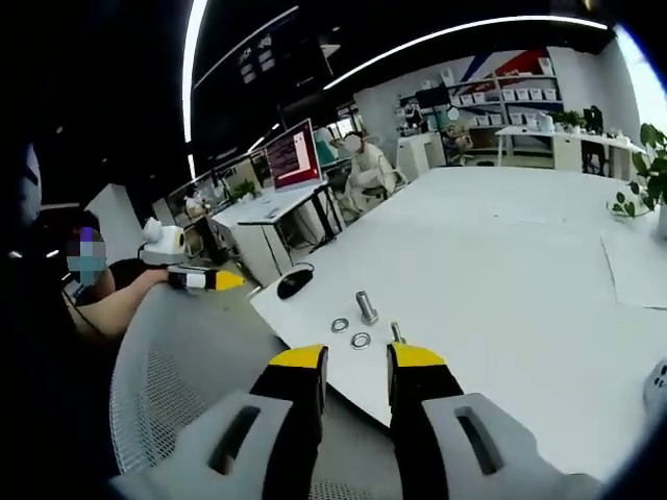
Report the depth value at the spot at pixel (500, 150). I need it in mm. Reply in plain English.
Around 2430 millimetres.
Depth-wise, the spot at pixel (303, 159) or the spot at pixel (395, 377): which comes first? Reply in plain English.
Should be the spot at pixel (395, 377).
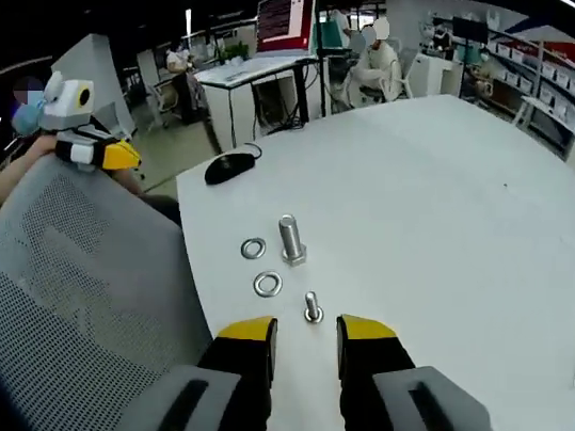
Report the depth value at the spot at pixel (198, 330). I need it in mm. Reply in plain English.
Around 262 millimetres.
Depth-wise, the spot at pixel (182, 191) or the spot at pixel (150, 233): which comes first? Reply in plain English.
Should be the spot at pixel (150, 233).
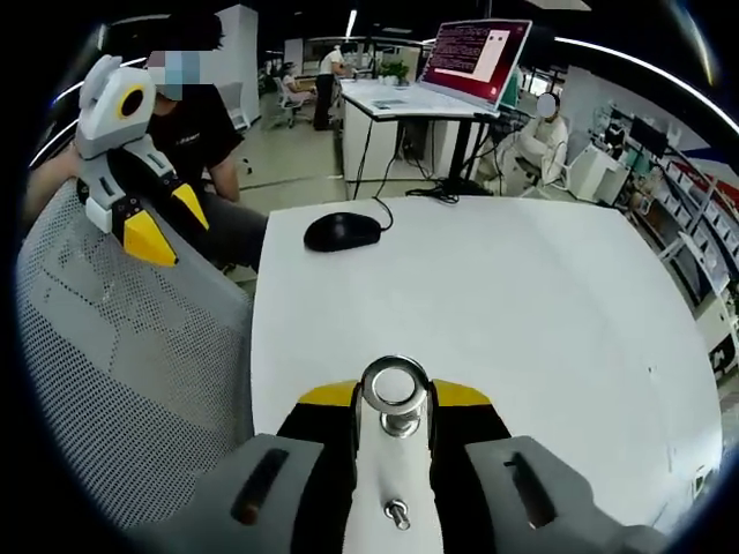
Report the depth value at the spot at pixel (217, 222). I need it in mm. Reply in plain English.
Around 573 millimetres.
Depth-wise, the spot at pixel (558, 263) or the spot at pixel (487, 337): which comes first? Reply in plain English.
Should be the spot at pixel (487, 337).
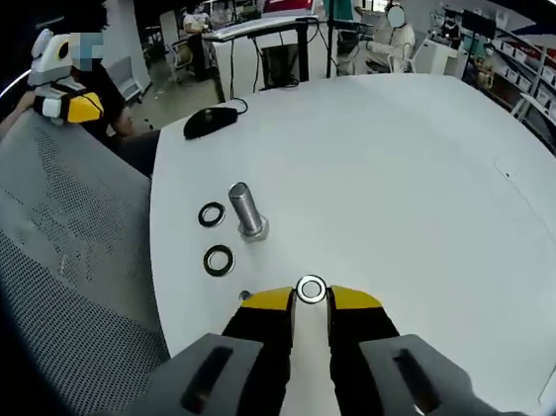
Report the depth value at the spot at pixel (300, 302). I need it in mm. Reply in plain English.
Around 176 millimetres.
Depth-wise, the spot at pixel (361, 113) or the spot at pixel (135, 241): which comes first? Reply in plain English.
Should be the spot at pixel (135, 241).
